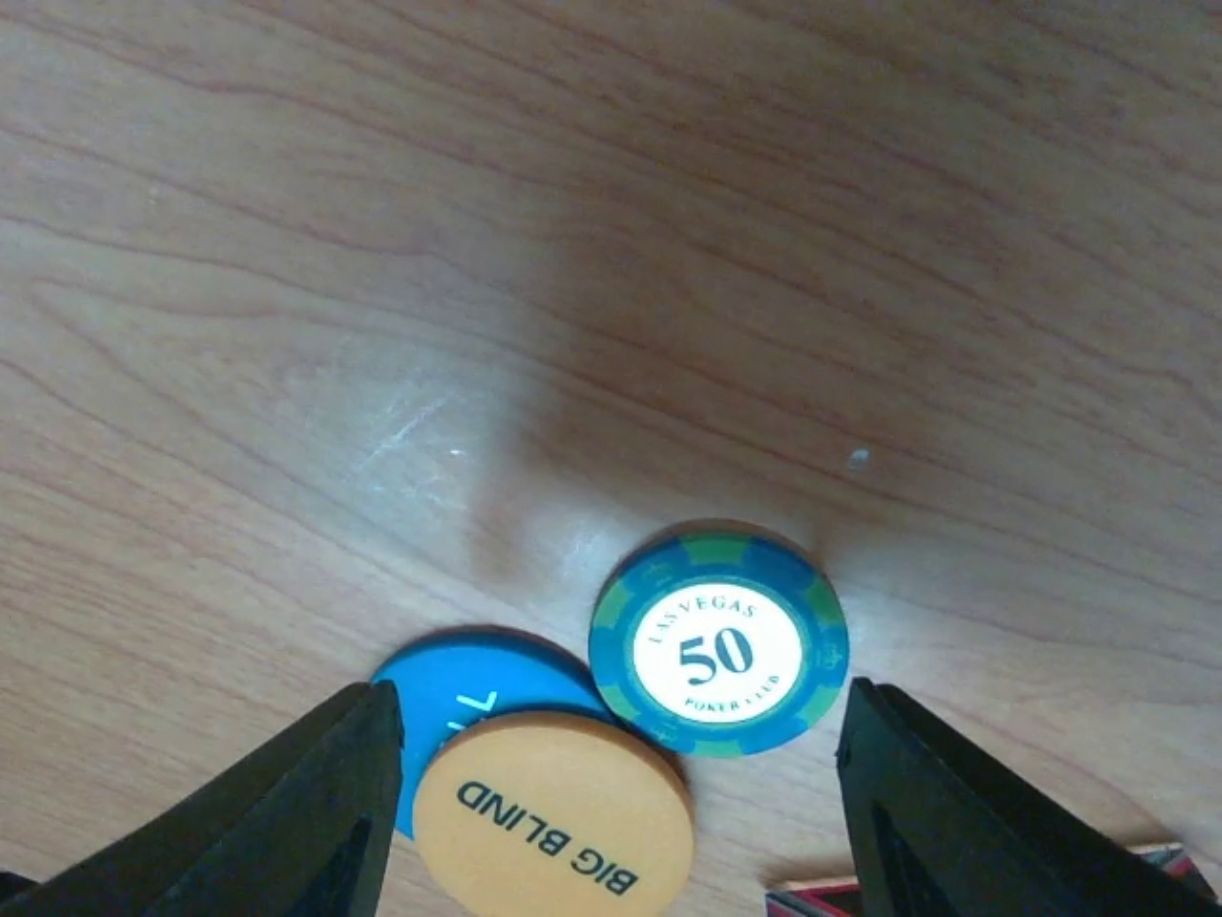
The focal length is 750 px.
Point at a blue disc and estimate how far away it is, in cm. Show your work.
Location: (718, 635)
Edge pixels: (590, 643), (846, 643)
Span in pixels = 846 − 590 = 256 px
True span ≈ 3.9 cm
Distance from the camera = focal length × true span ÷ span in pixels = 750 × 3.9 ÷ 256 = 11.4 cm
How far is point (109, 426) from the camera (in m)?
0.11
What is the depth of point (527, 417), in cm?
10.7
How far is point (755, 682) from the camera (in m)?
0.12
